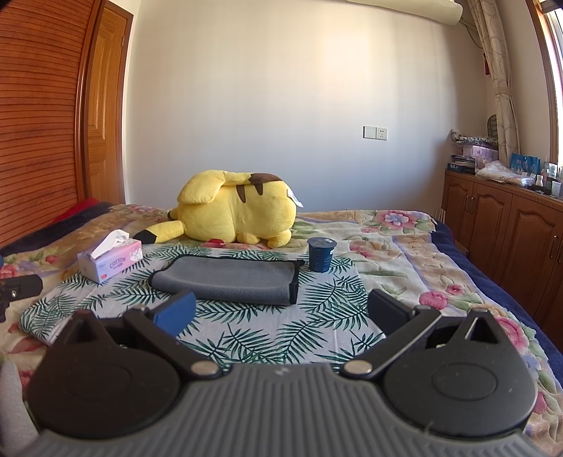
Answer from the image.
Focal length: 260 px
Please work out how wide the dark blue cup at <321, 248> is.
1: 9.5 cm
2: 5.3 cm
2
Figure out the length of the dark blue cup at <321, 248>.
1: 4.1 cm
2: 2.1 cm
3: 8.0 cm
3
Which one is closer up, the pink tissue box at <112, 262> or the floral blanket at <396, 257>?
1: the pink tissue box
2: the floral blanket
1
What's the length of the vector from the already grey towel at <214, 278> to the dark blue cup at <321, 248>?
1: 11.7 cm
2: 23.8 cm
2
If I'm looking through this camera, how far away is the already grey towel at <214, 278>?
1: 214.1 cm
2: 105.0 cm
3: 51.5 cm
3
Depth check: which is nearer the camera, the yellow plush toy at <227, 207> or the dark blue cup at <321, 248>?
1: the yellow plush toy
2: the dark blue cup
2
